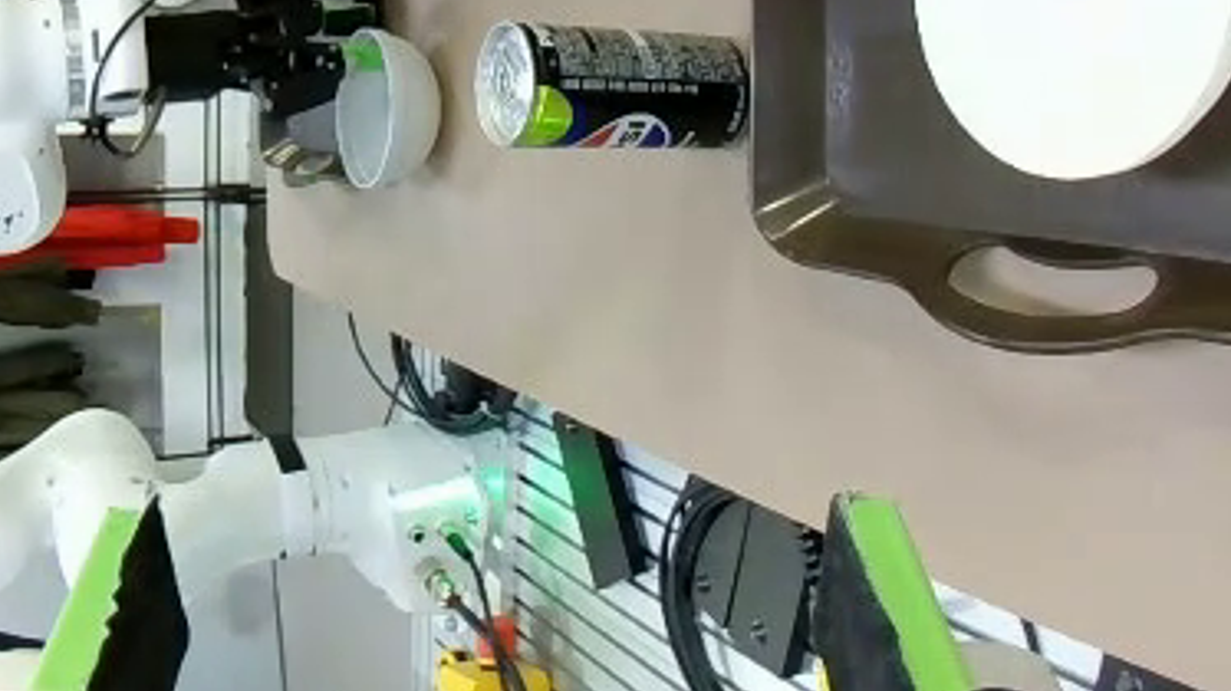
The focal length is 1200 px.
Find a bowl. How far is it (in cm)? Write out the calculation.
Location: (390, 90)
Edge pixels: (388, 34), (388, 182)
Size in the image = 182 − 34 = 148 px
True size ≈ 10.3 cm
Depth = focal length × true size / size in the image = 1200 × 10.3 / 148 = 83.5 cm
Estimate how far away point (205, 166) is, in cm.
373.4
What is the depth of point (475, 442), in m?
1.117
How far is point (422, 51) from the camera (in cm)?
88.6
